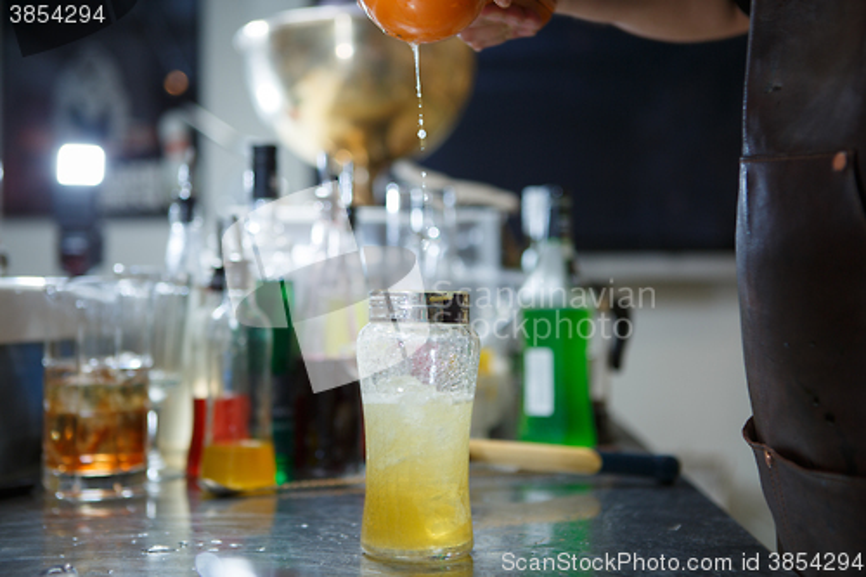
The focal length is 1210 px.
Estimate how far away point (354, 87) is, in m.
1.29
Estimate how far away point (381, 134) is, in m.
1.33
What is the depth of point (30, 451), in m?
1.08
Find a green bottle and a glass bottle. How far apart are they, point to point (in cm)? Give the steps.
Green bottle: pixel (553, 337), depth ≈ 125.8 cm
Glass bottle: pixel (274, 297), depth ≈ 109.0 cm
Gap in the image plane ≈ 27.0 cm
Depth gap = 125.8 - 109.0 = 16.8 cm
Straight-line distance = √(gap in the image plane² + depth gap²) = √(27.0² + 16.8²) = 31.8 cm
